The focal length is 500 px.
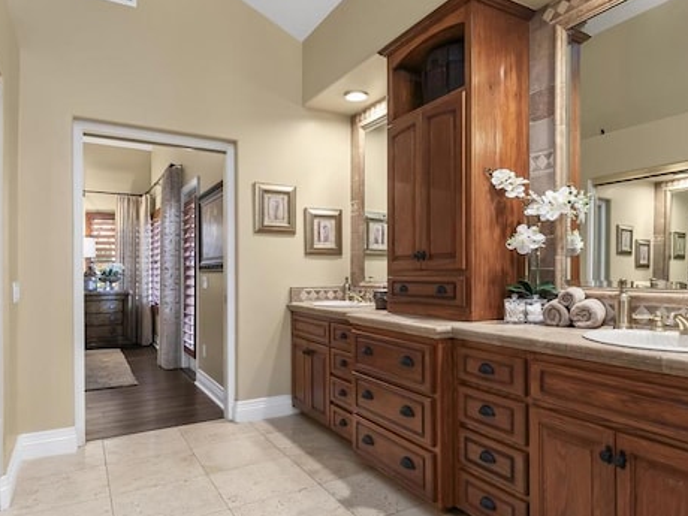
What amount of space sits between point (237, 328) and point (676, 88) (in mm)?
3073

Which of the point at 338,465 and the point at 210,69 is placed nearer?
the point at 338,465

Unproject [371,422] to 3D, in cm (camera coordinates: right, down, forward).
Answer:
(15, 89, 267)

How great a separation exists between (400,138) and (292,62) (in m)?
1.61

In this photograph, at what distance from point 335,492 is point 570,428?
135 centimetres

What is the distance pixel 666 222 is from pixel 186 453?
115 inches

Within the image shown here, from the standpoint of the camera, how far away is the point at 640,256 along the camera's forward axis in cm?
209

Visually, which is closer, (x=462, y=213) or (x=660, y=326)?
(x=660, y=326)

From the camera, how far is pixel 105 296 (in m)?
7.62

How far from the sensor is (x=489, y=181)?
2.41 m

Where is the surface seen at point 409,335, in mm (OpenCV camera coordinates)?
(312, 370, 2350)

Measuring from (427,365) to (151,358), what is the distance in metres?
5.35

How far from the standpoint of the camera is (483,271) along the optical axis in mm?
2383

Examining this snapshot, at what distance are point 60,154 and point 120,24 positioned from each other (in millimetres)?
955

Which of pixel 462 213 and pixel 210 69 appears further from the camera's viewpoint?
pixel 210 69

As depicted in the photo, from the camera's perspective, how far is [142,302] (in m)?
8.01

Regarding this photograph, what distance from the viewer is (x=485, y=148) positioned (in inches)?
94.8

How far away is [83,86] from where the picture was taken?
3.35m

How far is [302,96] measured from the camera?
4031 mm

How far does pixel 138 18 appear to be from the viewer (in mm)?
3515

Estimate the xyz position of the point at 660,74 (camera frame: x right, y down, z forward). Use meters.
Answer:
(1.35, -0.78, 2.05)

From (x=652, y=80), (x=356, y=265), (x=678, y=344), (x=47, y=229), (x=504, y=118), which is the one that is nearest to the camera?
(x=678, y=344)

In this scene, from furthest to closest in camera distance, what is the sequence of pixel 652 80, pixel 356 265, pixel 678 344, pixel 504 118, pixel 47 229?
pixel 356 265 > pixel 47 229 > pixel 504 118 > pixel 652 80 > pixel 678 344
